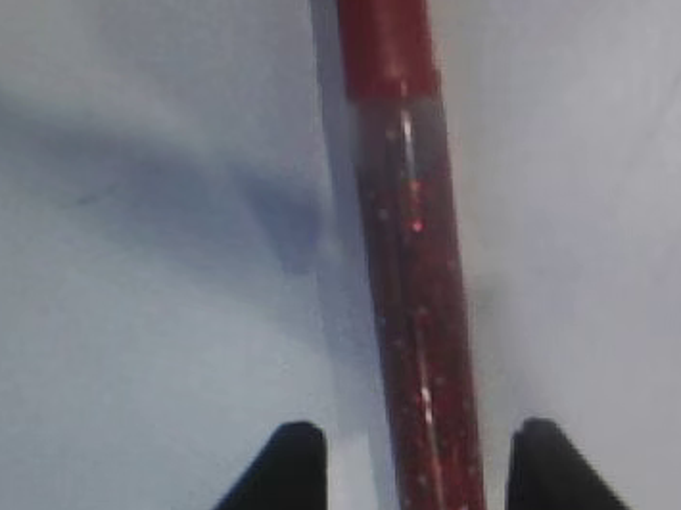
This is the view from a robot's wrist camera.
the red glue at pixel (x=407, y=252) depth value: 13.6cm
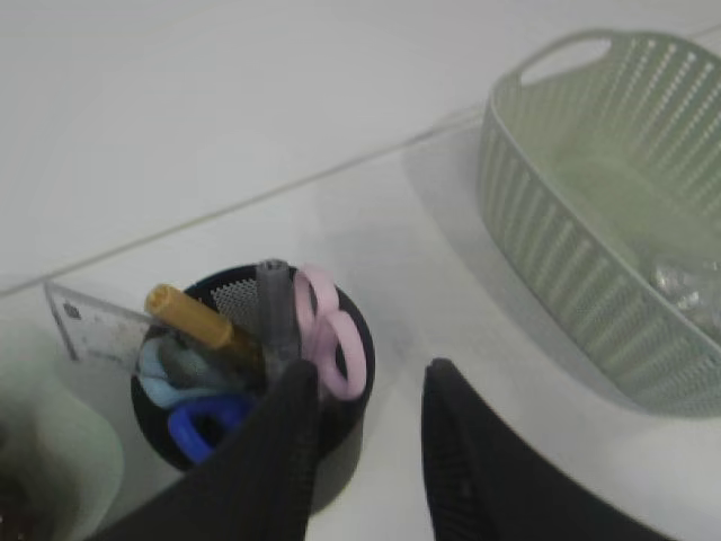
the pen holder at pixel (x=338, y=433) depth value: 18.4cm
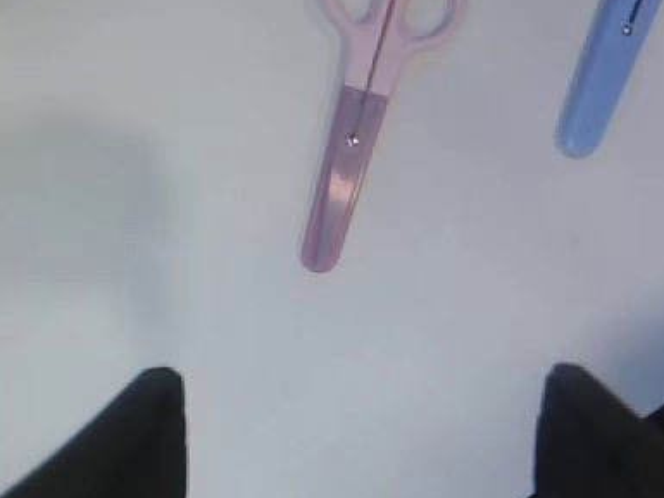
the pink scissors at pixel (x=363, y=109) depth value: 30.6cm
